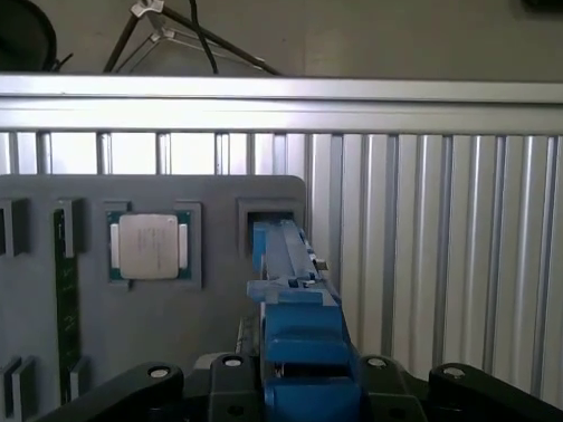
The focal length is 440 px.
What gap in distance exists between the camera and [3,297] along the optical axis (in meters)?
0.278

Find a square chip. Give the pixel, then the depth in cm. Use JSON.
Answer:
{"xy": [150, 247], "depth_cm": 27.6}

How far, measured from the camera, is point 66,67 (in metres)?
1.011

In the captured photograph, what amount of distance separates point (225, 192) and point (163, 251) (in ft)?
0.179

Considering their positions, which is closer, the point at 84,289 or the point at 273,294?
the point at 273,294

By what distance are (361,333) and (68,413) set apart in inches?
10.37

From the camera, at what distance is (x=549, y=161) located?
0.346 m

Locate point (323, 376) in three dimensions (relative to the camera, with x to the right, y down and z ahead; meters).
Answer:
(0.010, 0.041, 0.112)

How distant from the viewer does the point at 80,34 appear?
3.311 feet

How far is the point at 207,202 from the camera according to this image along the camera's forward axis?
285mm

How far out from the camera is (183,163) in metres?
0.300

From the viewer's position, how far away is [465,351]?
1.127 feet

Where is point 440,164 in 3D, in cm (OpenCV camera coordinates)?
(11.7, -3.4, 33.4)

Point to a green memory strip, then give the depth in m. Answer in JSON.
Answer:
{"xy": [66, 293], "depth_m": 0.273}

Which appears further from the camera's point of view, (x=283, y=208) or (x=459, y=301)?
(x=459, y=301)

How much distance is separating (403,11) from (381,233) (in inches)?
39.17

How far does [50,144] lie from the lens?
0.936 feet

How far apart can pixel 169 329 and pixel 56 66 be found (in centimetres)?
92.2

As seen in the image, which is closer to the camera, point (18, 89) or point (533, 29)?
point (18, 89)
